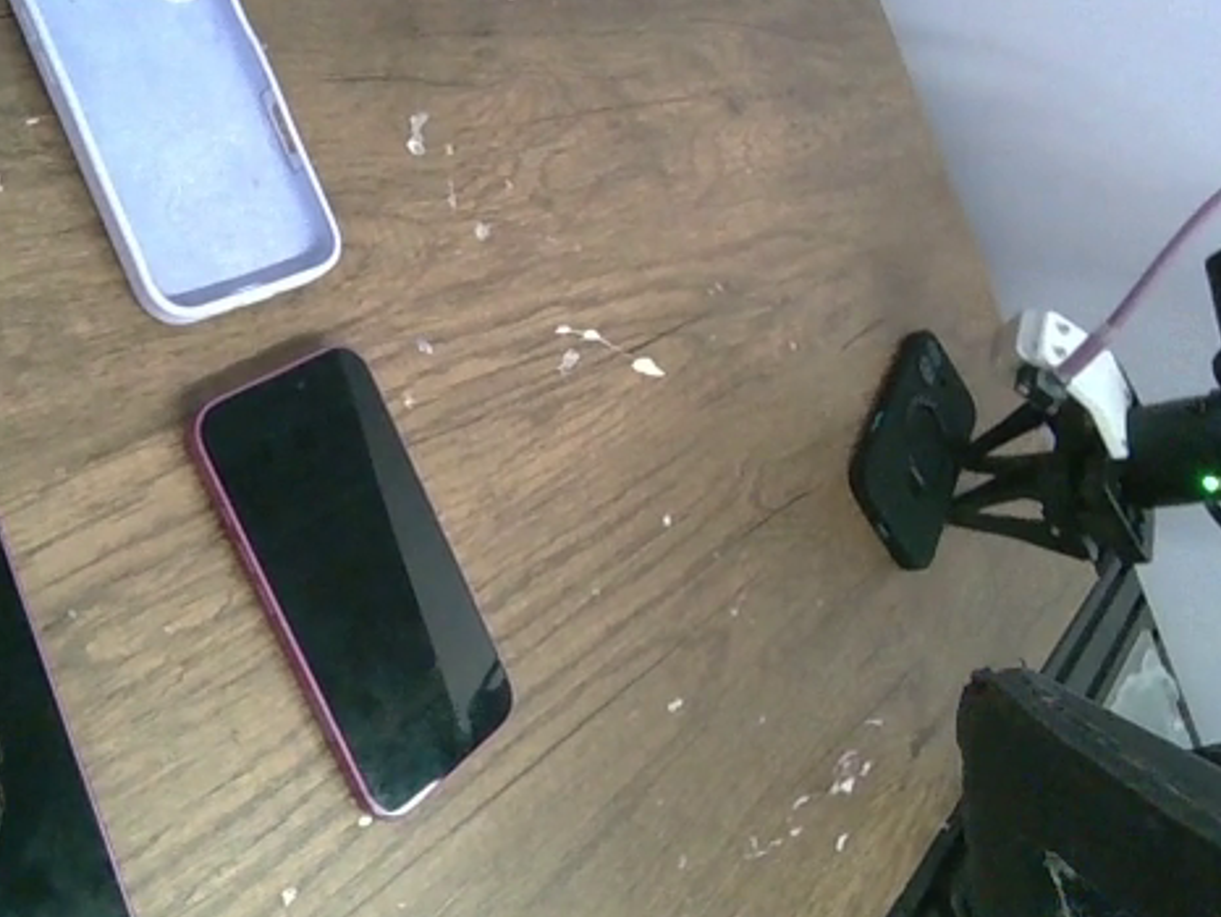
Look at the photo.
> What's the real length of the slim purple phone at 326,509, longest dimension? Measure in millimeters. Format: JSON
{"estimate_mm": 146}
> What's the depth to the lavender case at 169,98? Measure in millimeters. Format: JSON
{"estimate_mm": 341}
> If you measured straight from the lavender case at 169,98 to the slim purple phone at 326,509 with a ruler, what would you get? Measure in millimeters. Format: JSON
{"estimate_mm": 146}
